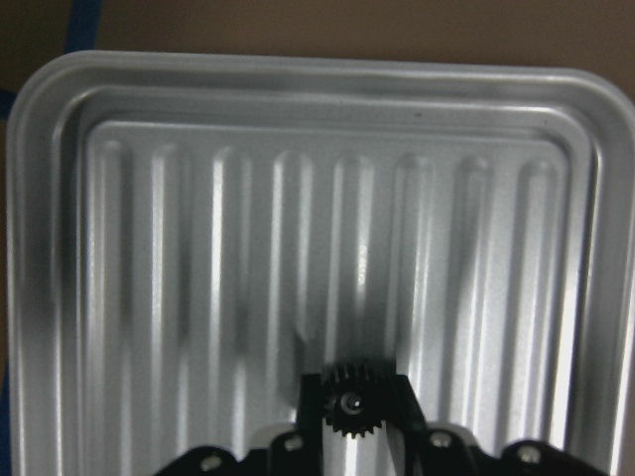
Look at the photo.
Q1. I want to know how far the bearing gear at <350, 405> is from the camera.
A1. 146 millimetres

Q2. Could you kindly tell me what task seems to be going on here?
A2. Picking or placing a small gear

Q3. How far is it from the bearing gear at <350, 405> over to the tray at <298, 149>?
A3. 84 millimetres

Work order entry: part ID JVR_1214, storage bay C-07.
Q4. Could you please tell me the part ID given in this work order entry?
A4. JVR_1214

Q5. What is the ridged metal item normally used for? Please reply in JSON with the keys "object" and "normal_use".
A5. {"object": "metal tray", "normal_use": "holding or carrying items"}

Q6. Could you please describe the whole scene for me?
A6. A ridged, silver-coloured metal tray with rounded corners lies on a brown surface, with bits of blue tape visible at the left. A black gripper reaches in from the bottom of the view, with a small dark toothed gear between its fingers.

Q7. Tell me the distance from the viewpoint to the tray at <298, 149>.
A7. 148 millimetres

